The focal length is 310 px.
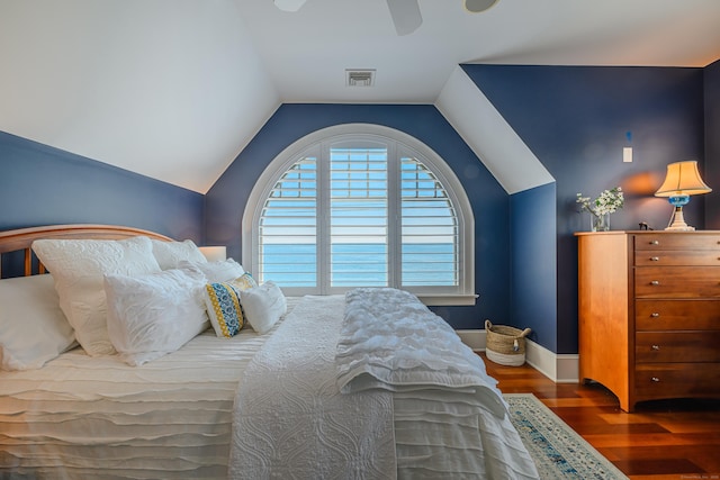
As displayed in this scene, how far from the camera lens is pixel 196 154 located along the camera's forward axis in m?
2.71

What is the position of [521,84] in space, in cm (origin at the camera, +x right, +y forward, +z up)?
(138, 265, 133)

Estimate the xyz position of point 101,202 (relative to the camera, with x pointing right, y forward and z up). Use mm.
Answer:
(-1647, 1979, 237)

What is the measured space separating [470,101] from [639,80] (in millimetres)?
1391

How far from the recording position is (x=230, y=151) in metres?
3.14

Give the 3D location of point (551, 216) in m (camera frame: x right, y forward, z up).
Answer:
(1.64, 2.65, 0.20)

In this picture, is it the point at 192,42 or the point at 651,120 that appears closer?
the point at 192,42

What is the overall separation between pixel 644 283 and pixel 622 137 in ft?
4.27

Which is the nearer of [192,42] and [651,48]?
[192,42]

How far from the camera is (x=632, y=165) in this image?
2.63 meters

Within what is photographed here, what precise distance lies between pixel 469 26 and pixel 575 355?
2699 mm

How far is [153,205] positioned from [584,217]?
356 cm

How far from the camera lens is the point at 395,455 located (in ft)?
3.28

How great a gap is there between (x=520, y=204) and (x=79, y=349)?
11.4 feet

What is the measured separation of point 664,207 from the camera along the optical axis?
103 inches

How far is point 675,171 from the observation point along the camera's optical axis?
7.87ft

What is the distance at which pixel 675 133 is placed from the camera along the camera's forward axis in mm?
2648

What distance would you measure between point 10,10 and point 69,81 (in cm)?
35

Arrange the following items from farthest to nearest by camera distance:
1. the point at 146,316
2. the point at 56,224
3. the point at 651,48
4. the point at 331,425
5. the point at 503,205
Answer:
the point at 503,205 → the point at 651,48 → the point at 56,224 → the point at 146,316 → the point at 331,425

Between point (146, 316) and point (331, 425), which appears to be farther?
point (146, 316)

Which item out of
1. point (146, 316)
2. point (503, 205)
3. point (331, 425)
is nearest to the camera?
point (331, 425)

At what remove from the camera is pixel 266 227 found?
3369mm

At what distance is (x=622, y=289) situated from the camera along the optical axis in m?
2.16
